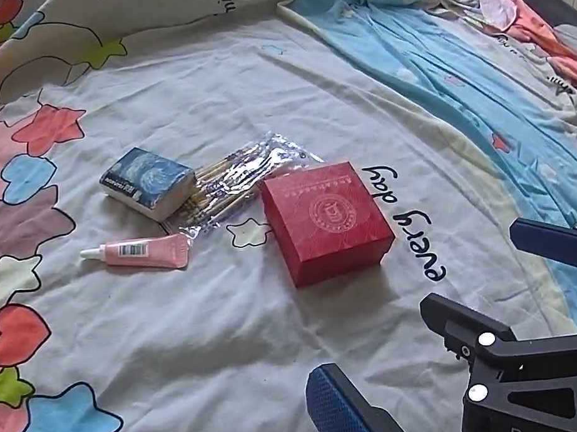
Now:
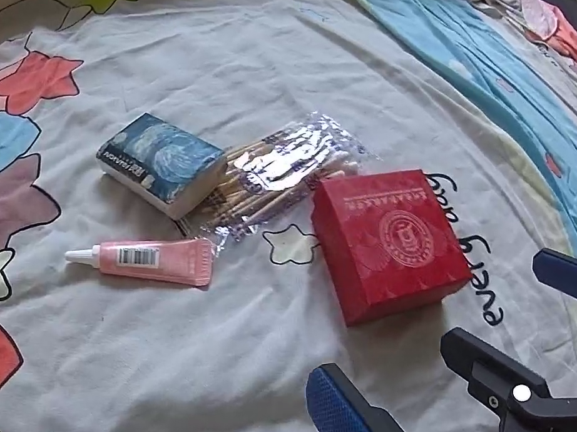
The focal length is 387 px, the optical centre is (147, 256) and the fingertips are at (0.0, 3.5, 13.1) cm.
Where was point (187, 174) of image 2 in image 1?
[165, 187]
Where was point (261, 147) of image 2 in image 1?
[224, 164]
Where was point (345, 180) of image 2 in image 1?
[282, 178]
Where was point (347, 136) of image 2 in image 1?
[293, 147]
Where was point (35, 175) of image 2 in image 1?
[54, 201]
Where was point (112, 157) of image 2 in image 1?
[111, 181]
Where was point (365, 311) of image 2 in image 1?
[300, 269]
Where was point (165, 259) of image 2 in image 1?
[153, 249]
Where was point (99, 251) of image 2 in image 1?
[105, 248]
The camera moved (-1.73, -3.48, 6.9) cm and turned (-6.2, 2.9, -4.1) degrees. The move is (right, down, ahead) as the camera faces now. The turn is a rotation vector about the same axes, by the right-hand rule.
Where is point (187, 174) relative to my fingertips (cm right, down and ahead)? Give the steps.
Same point in image 1: (165, 187)
Lens distortion: small
Without the rotation = (165, 187) rotated by (6.2, -2.9, 4.1) degrees = (152, 144)
Shift in x = 152 - 187 = -35 px
Pixels from centre = 152 - 147 = 5 px
Depth = (focal length * move right - pixels from centre * move ahead) / shift = (387 * (-1.73) - 5 * 6.9) / (-35) = (-669.51 - 34.5) / (-35) = -704.01 / (-35) = 20.1 cm
Right of the camera = (x - centre x) * depth / focal length = (187 - 147) * 20.1 / 387 = 2.1 cm
Down from the camera = (y - centre y) * depth / focal length = (174 - 256) * 20.1 / 387 = -4.3 cm
Offset = (right, down, depth) - fingertips = (2.1, -4.3, 20.1) - (0.0, 3.5, 13.1) = (2.1, -7.8, 7.0) cm
Between the fingers? no
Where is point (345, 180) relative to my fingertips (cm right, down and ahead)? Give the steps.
Same point in image 1: (282, 178)
Lens distortion: too large to triangulate
Depth by eye ≈ 17.5 cm
Right of the camera ≈ 10.0 cm
Down from the camera ≈ -3.8 cm
Offset = (right, down, depth) - fingertips = (10.0, -3.8, 17.5) - (0.0, 3.5, 13.1) = (10.0, -7.3, 4.4) cm
Between the fingers? no
